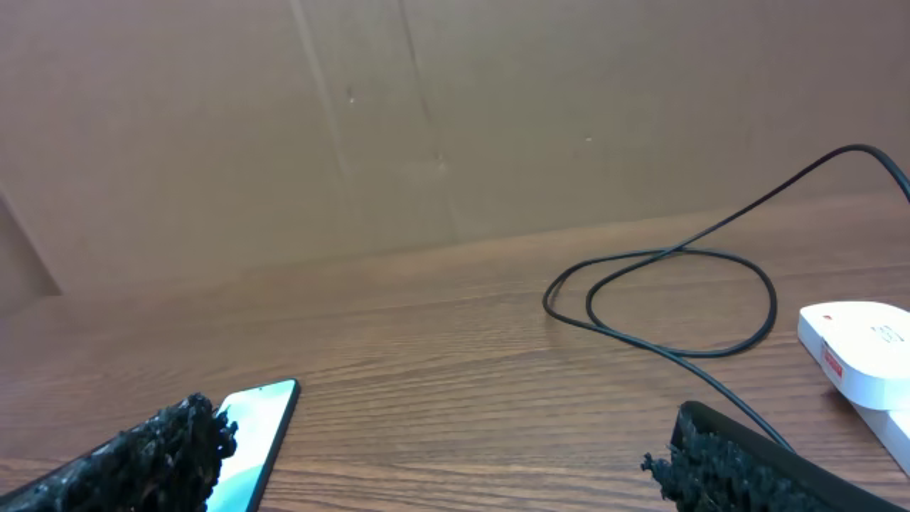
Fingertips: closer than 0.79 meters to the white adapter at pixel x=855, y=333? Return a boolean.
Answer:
true
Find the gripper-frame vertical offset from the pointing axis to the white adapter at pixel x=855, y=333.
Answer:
94 millimeters down
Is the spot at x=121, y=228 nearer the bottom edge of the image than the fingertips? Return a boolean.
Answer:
false
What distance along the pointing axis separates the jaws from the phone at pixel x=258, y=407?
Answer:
243 millimeters
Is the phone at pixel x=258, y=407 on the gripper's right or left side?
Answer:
left
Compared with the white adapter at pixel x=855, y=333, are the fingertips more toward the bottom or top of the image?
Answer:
bottom
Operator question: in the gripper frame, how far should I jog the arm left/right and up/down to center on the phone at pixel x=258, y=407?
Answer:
174 millimeters left; 224 millimeters down
